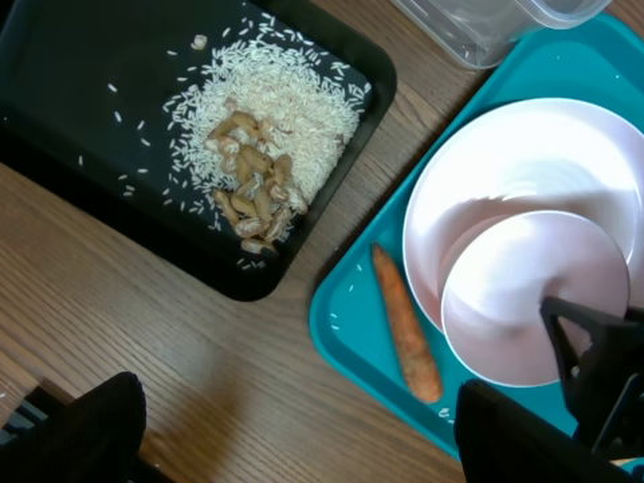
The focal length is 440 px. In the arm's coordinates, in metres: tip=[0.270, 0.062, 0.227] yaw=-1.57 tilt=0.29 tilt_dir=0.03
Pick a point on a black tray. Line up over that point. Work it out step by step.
Black tray: pixel (12, 129)
Spot straight below the gripper: (304, 241)
Offset right in the image ≈ -0.214 m
Offset up in the image ≈ 0.076 m
Image right, in the arm's axes = (cos(yaw), sin(yaw)) = (cos(-1.57), sin(-1.57)) = (0.001, -1.000)
Image up, in the arm's axes = (-sin(yaw), cos(yaw)) = (1.000, 0.001)
Move = offset right × image right + offset up × image up = -0.214 × (0.001, -1.000) + 0.076 × (1.000, 0.001) = (0.076, 0.214) m
Goal = tip + move = (0.270, 0.062) + (0.076, 0.214) = (0.346, 0.276) m
Distance to move = √(0.076² + 0.214²) = 0.227 m
Lined up to begin with (within 0.02 m)? 0.227 ≥ 0.02, so no
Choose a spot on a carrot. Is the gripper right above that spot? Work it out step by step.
Carrot: pixel (421, 374)
Spot straight below the gripper: (304, 241)
Offset right in the image ≈ 0.086 m
Offset up in the image ≈ -0.096 m
Image right, in the arm's axes = (cos(yaw), sin(yaw)) = (cos(-1.57), sin(-1.57)) = (0.001, -1.000)
Image up, in the arm's axes = (-sin(yaw), cos(yaw)) = (1.000, 0.001)
Move = offset right × image right + offset up × image up = 0.086 × (0.001, -1.000) + (-0.096) × (1.000, 0.001) = (-0.096, -0.086) m
Goal = tip + move = (0.270, 0.062) + (-0.096, -0.086) = (0.174, -0.024) m
Distance to move = √((-0.096)² + (-0.086)²) = 0.129 m
Lined up (within 0.02 m)? 0.129 ≥ 0.02, so no
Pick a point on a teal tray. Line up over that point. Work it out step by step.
Teal tray: pixel (591, 65)
Spot straight below the gripper: (304, 241)
Offset right in the image ≈ 0.196 m
Offset up in the image ≈ 0.122 m
Image right, in the arm's axes = (cos(yaw), sin(yaw)) = (cos(-1.57), sin(-1.57)) = (0.001, -1.000)
Image up, in the arm's axes = (-sin(yaw), cos(yaw)) = (1.000, 0.001)
Move = offset right × image right + offset up × image up = 0.196 × (0.001, -1.000) + 0.122 × (1.000, 0.001) = (0.122, -0.196) m
Goal = tip + move = (0.270, 0.062) + (0.122, -0.196) = (0.392, -0.134) m
Distance to move = √(0.122² + (-0.196)²) = 0.231 m
Lined up to begin with (within 0.02 m)? 0.231 ≥ 0.02, so no
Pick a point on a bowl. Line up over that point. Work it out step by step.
Bowl: pixel (546, 254)
Spot straight below the gripper: (304, 241)
Offset right in the image ≈ 0.172 m
Offset up in the image ≈ -0.008 m
Image right, in the arm's axes = (cos(yaw), sin(yaw)) = (cos(-1.57), sin(-1.57)) = (0.001, -1.000)
Image up, in the arm's axes = (-sin(yaw), cos(yaw)) = (1.000, 0.001)
Move = offset right × image right + offset up × image up = 0.172 × (0.001, -1.000) + (-0.008) × (1.000, 0.001) = (-0.008, -0.172) m
Goal = tip + move = (0.270, 0.062) + (-0.008, -0.172) = (0.262, -0.110) m
Distance to move = √((-0.008)² + (-0.172)²) = 0.172 m
Lined up to begin with (within 0.02 m)? 0.172 ≥ 0.02, so no
